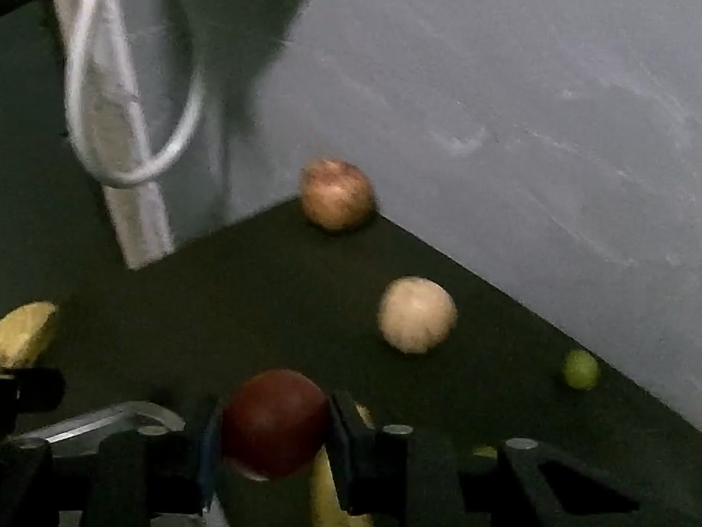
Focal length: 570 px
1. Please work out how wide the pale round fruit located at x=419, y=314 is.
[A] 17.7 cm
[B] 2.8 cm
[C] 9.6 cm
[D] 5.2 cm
[D] 5.2 cm
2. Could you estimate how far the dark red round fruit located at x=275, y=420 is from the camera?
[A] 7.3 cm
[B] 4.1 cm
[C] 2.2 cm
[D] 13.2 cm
[D] 13.2 cm
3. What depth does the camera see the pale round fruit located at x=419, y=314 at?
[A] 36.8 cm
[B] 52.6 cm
[A] 36.8 cm
